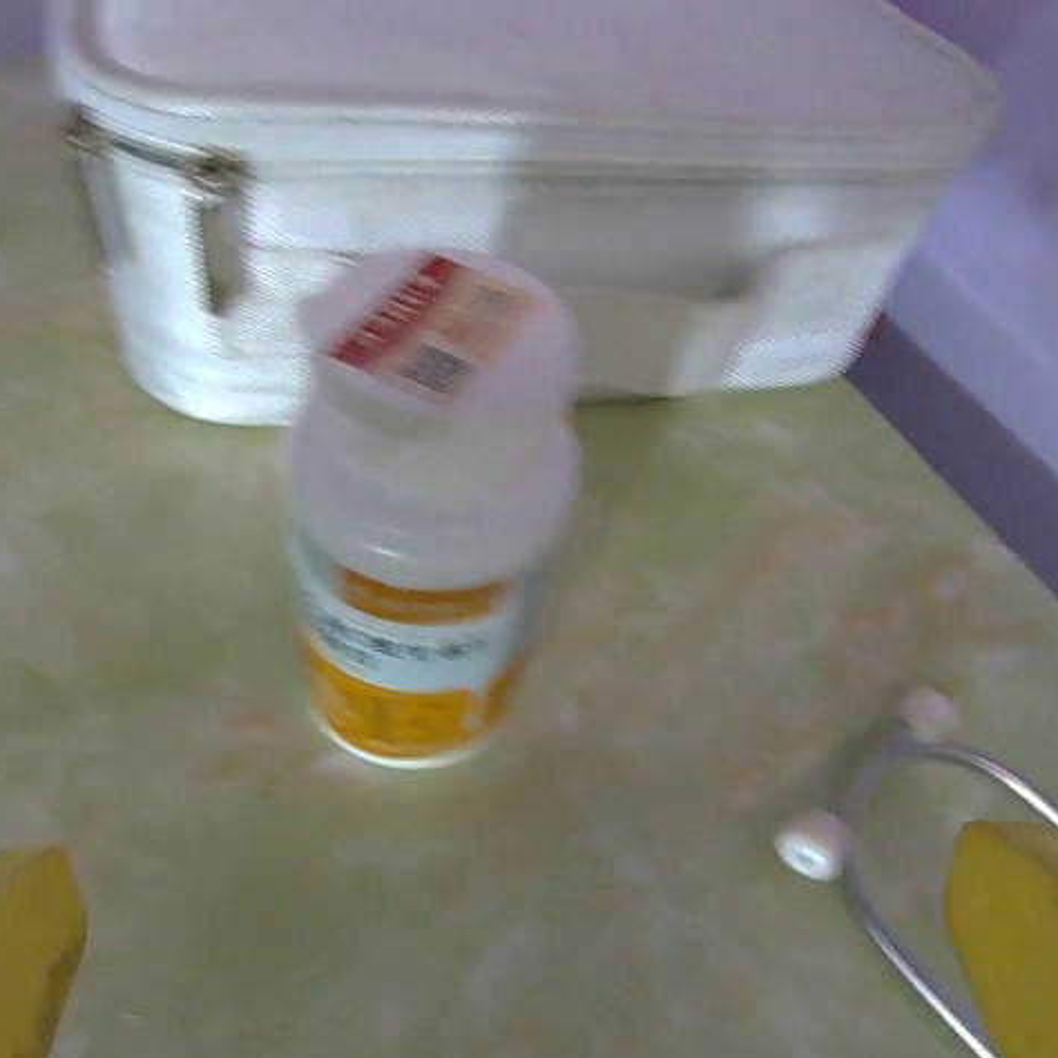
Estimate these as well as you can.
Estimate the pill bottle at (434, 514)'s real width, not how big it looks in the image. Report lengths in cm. 4.5 centimeters.
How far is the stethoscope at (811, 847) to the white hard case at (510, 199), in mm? 161 millimeters.
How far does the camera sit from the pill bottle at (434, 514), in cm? 13.0 centimeters.
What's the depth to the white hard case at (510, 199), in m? 0.206 meters.
